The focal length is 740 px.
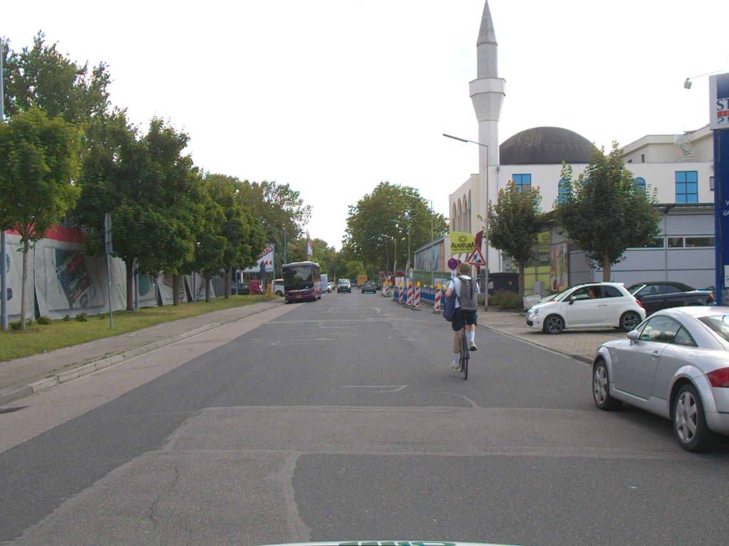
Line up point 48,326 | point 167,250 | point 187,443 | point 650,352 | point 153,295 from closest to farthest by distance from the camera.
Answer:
point 187,443, point 650,352, point 48,326, point 167,250, point 153,295

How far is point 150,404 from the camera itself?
1031 centimetres

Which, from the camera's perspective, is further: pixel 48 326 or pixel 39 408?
pixel 48 326

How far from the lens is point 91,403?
10907mm

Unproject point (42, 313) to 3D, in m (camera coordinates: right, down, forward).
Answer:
(-13.25, 1.60, 30.18)

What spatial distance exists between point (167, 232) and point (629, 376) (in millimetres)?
27664

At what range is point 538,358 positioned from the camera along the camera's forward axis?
15739 mm

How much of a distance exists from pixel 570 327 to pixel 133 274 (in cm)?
2214

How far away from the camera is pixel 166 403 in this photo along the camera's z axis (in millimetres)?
10163

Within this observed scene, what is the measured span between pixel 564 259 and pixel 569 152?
36768mm

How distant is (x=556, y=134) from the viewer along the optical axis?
3079 inches

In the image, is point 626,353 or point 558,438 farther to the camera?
point 626,353

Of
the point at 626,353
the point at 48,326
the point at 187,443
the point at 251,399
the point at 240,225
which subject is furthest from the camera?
the point at 240,225

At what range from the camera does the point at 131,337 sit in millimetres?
23591

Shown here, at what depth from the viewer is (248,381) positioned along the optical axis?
11967 millimetres

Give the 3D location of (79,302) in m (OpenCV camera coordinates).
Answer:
(-13.12, 1.32, 33.80)

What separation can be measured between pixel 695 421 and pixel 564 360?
8.64m

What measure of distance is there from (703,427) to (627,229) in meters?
23.1

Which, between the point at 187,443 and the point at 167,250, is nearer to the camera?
the point at 187,443

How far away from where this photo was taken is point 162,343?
21369 millimetres

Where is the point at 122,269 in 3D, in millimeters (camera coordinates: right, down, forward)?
(-13204, -195, 40067)

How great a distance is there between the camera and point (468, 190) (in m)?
78.7

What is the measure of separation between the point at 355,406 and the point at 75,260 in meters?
28.0
